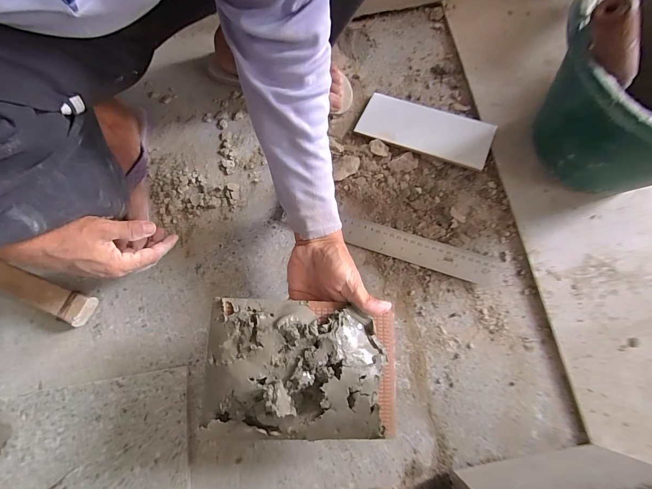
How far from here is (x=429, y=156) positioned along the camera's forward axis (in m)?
0.496

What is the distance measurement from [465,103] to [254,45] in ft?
1.182

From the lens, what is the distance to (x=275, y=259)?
0.460 m

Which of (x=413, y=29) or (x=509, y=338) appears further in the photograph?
(x=413, y=29)

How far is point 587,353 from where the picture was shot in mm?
404

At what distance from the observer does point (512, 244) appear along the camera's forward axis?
45.0 centimetres

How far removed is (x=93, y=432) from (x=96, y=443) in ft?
0.043

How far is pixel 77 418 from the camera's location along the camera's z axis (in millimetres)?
390

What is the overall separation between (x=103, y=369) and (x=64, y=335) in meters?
0.082

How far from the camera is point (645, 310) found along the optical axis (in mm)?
415

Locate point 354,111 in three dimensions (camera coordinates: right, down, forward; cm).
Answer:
(4.6, -21.6, 52.8)

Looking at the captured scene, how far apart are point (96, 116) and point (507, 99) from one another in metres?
0.582

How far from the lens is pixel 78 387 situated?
403mm

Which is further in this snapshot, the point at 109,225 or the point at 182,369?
the point at 182,369

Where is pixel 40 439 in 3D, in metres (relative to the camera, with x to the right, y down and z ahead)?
(-0.343, 0.234, 0.383)

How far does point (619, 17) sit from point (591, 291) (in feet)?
1.005

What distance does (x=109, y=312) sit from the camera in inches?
17.40

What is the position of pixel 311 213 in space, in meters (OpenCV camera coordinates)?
(-0.016, -0.035, 0.362)

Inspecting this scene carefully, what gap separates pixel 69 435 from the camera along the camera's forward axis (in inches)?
15.14

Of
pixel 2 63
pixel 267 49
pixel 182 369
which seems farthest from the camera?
pixel 182 369

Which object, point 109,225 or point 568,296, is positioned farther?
point 568,296

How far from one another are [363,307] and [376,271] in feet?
0.388

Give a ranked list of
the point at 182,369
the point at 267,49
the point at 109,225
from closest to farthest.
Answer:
the point at 267,49 < the point at 109,225 < the point at 182,369
